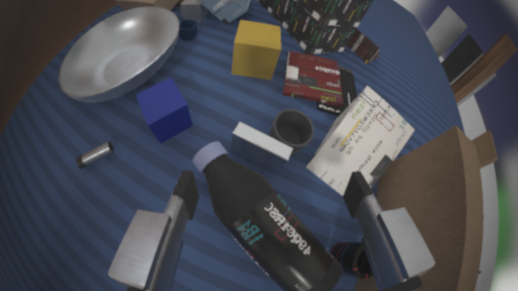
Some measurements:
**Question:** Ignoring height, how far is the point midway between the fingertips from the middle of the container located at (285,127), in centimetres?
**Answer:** About 7.6 cm.

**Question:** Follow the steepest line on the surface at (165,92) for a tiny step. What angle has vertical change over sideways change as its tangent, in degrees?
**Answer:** About 0 degrees.

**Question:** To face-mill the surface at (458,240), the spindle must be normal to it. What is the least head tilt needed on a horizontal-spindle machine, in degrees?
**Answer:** About 0 degrees.

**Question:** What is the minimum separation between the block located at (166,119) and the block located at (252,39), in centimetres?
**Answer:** About 7.8 cm.

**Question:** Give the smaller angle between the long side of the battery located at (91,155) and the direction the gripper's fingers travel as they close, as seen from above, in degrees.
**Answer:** About 29 degrees.

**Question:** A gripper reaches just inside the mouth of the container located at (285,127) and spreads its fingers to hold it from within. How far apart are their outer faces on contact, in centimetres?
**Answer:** About 3.8 cm.

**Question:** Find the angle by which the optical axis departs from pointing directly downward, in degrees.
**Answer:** About 25 degrees.

